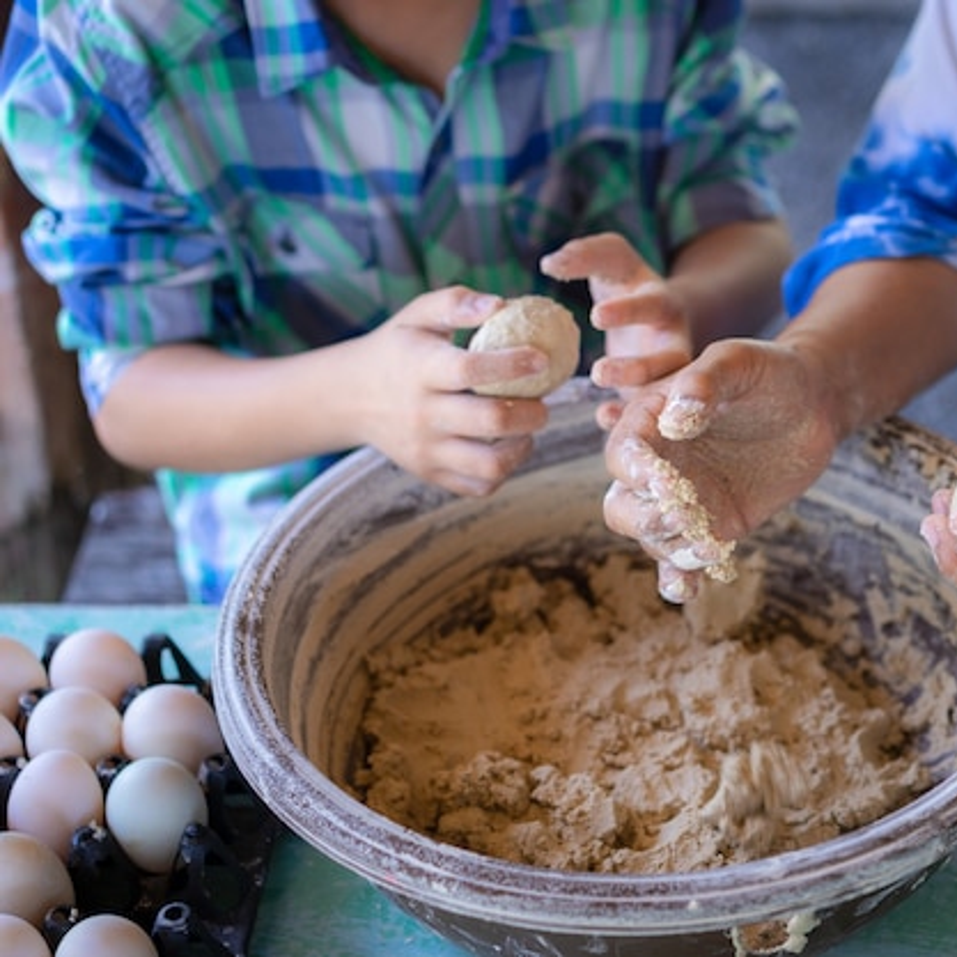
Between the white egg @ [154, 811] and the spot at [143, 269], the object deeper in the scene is the spot at [143, 269].
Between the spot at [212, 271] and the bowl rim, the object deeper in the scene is the spot at [212, 271].
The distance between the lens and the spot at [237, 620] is 1.092 meters.
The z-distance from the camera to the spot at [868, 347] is 1.251 meters.
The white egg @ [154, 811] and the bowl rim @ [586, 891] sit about 0.248 meters from each other.
